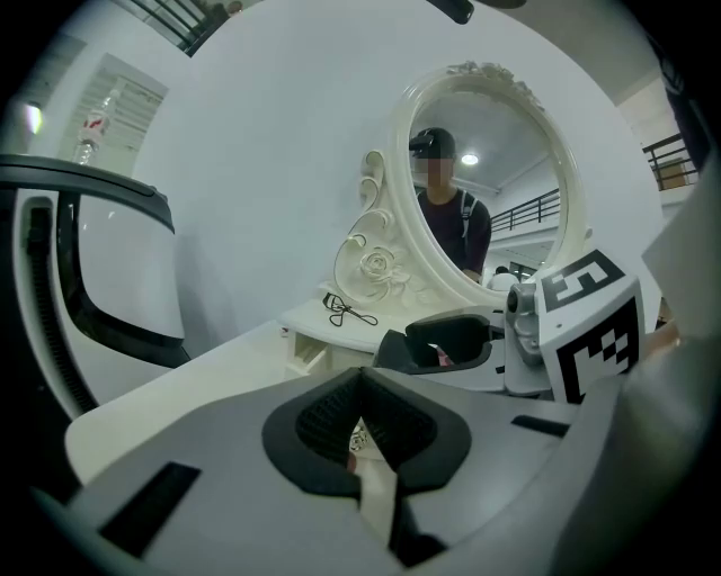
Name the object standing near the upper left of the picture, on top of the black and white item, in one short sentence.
It is a clear plastic bottle.
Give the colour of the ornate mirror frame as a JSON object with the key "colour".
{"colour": "cream"}
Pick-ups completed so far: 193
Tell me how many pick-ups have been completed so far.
193 pick-ups
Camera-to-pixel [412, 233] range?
~29.9 centimeters.
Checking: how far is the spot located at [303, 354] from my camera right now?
~26.9 centimeters.
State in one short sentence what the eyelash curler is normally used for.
It is used to curl a person's eyelashes.
